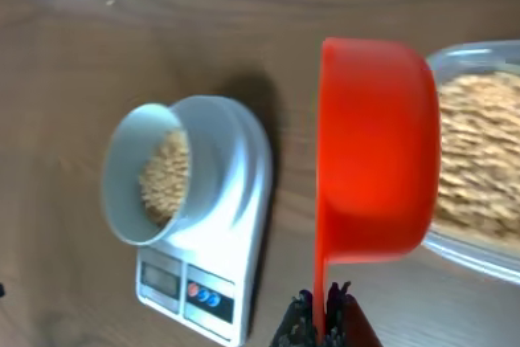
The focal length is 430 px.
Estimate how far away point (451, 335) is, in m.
0.29
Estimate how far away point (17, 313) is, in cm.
63.4
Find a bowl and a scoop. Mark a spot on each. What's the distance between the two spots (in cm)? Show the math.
Bowl: at (151, 121), depth ≈ 38.4 cm
Scoop: at (377, 102), depth ≈ 9.1 cm
Offset in the image plane ≈ 16.1 cm
Depth offset = 38.4 − 9.1 = 29.3 cm
Distance = √(offset in the image plane² + depth offset²) = √(16.1² + 29.3²) = 33.4 cm
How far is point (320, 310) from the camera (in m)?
0.09
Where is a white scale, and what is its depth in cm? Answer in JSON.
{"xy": [196, 269], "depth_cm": 40.3}
